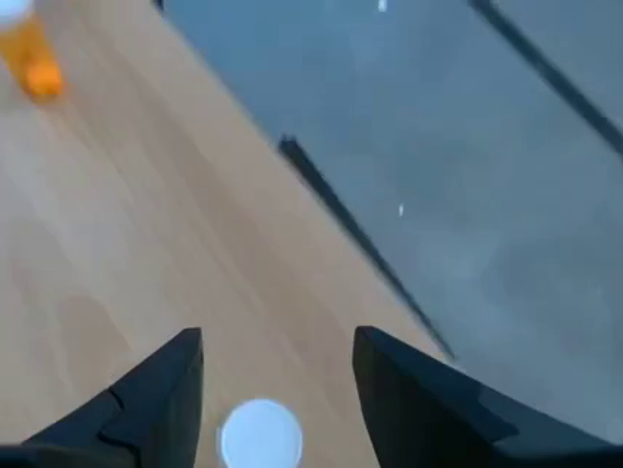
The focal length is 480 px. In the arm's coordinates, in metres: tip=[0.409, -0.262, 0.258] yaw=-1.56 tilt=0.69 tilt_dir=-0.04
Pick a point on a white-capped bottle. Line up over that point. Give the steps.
White-capped bottle: pixel (261, 439)
Going straight down, the gripper lands at: (254, 384)
Offset right in the picture ≈ -0.002 m
Offset up in the picture ≈ -0.022 m
Picture right, in the arm's axes = (cos(yaw), sin(yaw)) = (cos(-1.56), sin(-1.56)) = (0.011, -1.000)
Picture up, in the arm's axes = (-sin(yaw), cos(yaw)) = (1.000, 0.011)
Move = offset right * picture right + offset up * picture up = -0.002 * (0.011, -1.000) + (-0.022) * (1.000, 0.011) = (-0.022, 0.002) m
Goal = tip + move = (0.409, -0.262) + (-0.022, 0.002) = (0.387, -0.260) m
Length of the move = sqrt((-0.022)^2 + 0.002^2) = 0.022 m
Already lined up (within 0.02 m)? 0.022 >= 0.02, so no
